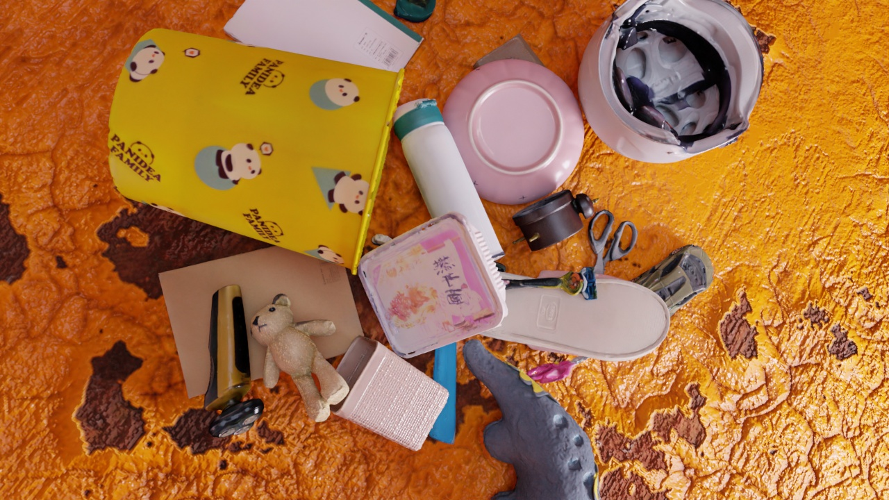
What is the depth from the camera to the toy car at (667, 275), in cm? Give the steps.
Opposite edges: (653, 291), (705, 252)
True span across the line of sight ≈ 9.0 cm
Span in the image = √((705 - 653)² + (291 - 252)²) = 65 px
Focal length ≈ 640 px
Depth = focal length × true span / span in the image = 640 × 9.0 / 65 = 88.6 cm
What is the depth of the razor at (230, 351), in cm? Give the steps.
Opposite edges: (216, 291), (243, 433)
True span across the line of sight ≈ 16.1 cm
Span in the image = √((243 - 216)² + (433 - 291)²) = 145 px
Depth = focal length × true span / span in the image = 640 × 16.1 / 145 = 71.1 cm
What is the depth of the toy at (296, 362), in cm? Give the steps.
Opposite edges: (251, 320), (349, 391)
True span across the line of sight ≈ 13.3 cm
Span in the image = √((349 - 251)² + (391 - 320)²) = 121 px
Depth = focal length × true span / span in the image = 640 × 13.3 / 121 = 70.3 cm
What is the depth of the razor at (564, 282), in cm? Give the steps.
Opposite edges: (504, 283), (595, 283)
True span across the line of sight ≈ 11.3 cm
Span in the image = 595 - 504 = 91 px
Depth = focal length × true span / span in the image = 640 × 11.3 / 91 = 79.5 cm
